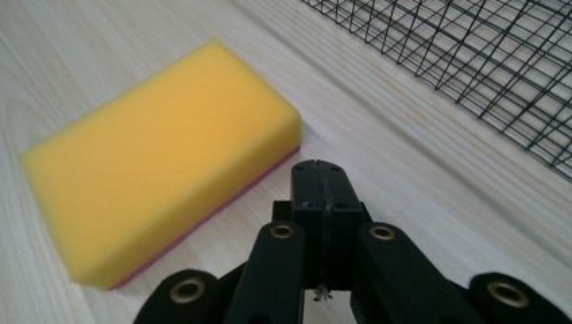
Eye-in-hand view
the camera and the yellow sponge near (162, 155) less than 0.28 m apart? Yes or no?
yes
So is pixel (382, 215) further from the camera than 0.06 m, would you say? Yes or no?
yes
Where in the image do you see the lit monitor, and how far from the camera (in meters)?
no lit monitor in view
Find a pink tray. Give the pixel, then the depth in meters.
not in view
